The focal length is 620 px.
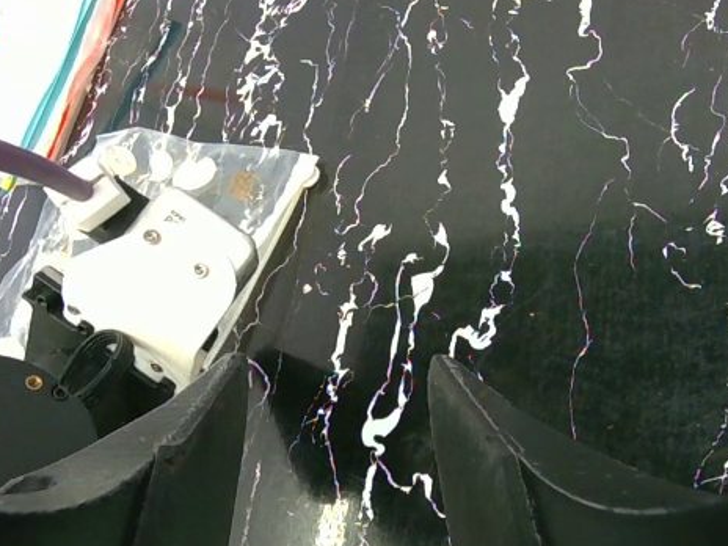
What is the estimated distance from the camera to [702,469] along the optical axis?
8.79 inches

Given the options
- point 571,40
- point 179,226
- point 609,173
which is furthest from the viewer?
point 571,40

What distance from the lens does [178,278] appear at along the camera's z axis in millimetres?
215

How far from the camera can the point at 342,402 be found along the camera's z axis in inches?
12.81

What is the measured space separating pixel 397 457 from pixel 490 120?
18.3 centimetres

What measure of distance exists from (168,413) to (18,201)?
0.68m

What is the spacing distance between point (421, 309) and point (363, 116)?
144 mm

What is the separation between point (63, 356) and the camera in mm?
229

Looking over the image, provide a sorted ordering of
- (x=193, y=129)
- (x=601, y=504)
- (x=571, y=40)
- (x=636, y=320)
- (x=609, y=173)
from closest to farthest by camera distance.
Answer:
(x=601, y=504) → (x=636, y=320) → (x=609, y=173) → (x=571, y=40) → (x=193, y=129)

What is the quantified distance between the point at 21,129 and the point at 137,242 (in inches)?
23.27

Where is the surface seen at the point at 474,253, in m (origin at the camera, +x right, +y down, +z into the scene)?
(0.055, -0.010, 0.311)

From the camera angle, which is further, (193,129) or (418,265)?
(193,129)

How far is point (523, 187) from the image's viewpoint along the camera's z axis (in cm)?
30.8

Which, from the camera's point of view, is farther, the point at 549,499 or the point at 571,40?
the point at 571,40

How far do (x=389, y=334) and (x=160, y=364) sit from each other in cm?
13.0

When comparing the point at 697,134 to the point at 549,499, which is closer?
the point at 549,499

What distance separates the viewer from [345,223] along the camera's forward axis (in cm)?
36.9

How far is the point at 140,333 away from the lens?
8.68 inches

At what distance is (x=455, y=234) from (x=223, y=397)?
0.722 feet

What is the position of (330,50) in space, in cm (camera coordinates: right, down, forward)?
(-2.4, -15.7, 43.7)

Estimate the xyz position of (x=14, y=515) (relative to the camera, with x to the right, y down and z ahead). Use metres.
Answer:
(-0.027, 0.018, 0.045)

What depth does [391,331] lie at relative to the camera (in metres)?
0.32

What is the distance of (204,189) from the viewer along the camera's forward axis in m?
0.46
